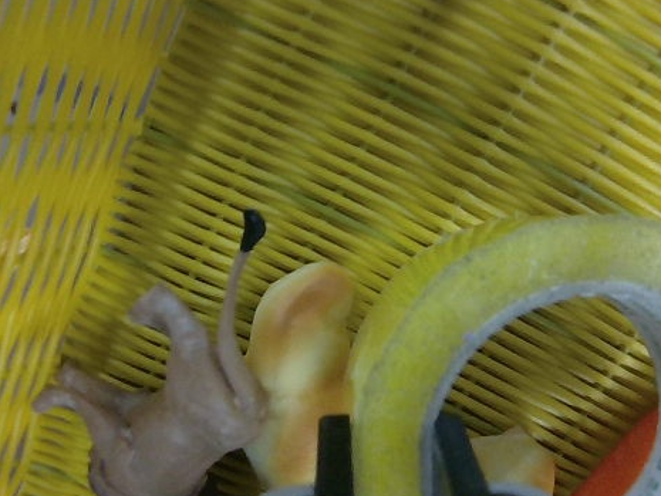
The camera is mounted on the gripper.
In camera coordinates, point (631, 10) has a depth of 194 mm.
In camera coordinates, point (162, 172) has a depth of 221 mm.
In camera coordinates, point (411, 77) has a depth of 206 mm.
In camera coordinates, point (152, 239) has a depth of 228 mm.
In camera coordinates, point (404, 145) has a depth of 212 mm.
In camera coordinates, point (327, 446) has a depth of 143 mm.
